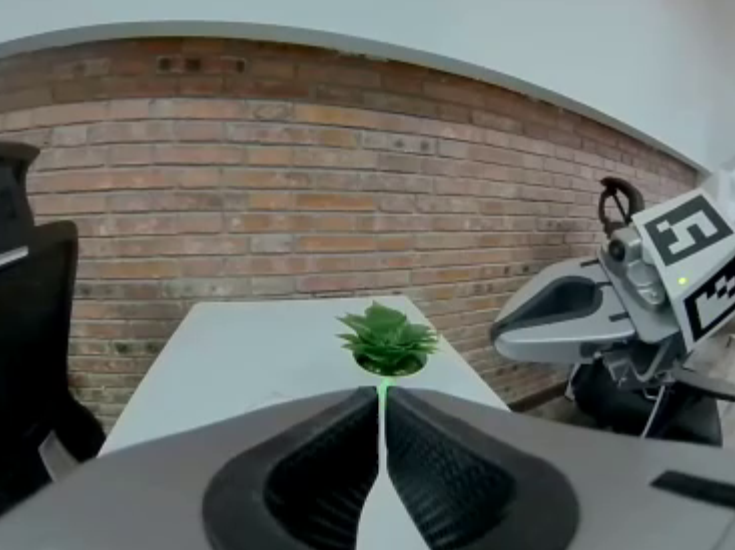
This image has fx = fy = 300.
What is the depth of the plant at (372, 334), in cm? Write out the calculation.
True size: about 13.2 cm
Edge pixels: (344, 318), (424, 364)
Size in pixels = sqrt((424 - 344)^2 + (364 - 318)^2) = 92 px
Distance from the camera = focal length * true size / size in pixels = 300 * 13.2 / 92 = 43.0 cm
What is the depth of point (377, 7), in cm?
63.7
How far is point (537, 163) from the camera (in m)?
1.064
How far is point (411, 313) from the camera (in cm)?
79.5
